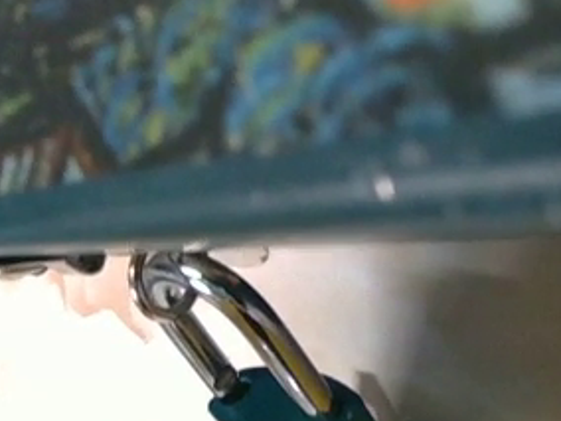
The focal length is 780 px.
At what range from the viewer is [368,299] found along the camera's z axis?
0.121 meters

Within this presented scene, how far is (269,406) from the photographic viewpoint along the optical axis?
9.7cm

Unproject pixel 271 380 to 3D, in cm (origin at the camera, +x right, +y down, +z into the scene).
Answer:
(-0.1, 2.1, 9.8)

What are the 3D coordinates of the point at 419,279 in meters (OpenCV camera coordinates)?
(0.021, 0.010, 0.114)

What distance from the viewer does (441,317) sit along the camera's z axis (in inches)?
4.35

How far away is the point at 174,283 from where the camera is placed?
9.2 centimetres

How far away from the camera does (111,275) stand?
0.176 meters

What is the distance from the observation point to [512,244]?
103 mm

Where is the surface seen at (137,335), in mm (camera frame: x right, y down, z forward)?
(-30, 26, 167)

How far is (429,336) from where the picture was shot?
0.367 ft

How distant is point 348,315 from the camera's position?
0.405ft

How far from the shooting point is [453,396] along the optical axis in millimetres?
108
